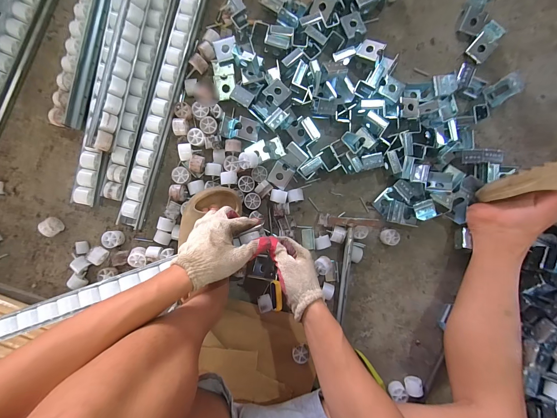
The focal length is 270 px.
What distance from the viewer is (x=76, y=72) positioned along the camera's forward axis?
0.533m

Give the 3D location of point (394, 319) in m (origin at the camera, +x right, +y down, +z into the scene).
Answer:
(0.262, 0.249, 0.601)

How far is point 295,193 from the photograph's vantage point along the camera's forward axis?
22.76 inches

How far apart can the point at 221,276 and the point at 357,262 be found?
1.054 feet

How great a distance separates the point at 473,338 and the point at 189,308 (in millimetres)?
491

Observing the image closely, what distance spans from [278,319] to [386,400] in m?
0.276

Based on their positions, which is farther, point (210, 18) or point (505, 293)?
point (210, 18)

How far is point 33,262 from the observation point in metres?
0.568

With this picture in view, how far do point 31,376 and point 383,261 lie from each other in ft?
1.919

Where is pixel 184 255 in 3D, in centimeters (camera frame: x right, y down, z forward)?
(-13.7, 6.7, 38.9)

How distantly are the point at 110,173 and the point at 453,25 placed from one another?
2.724 feet

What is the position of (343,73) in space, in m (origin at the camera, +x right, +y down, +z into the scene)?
(0.131, -0.270, 0.536)

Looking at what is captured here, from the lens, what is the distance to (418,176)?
0.564 m

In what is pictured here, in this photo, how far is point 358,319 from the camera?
1.946ft

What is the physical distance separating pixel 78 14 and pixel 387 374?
98.4 centimetres

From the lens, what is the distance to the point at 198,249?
38.8 cm

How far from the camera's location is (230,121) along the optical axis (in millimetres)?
583

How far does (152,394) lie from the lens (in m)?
0.244

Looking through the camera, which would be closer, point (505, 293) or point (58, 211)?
point (505, 293)

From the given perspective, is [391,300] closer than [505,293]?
No

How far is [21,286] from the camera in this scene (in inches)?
22.43
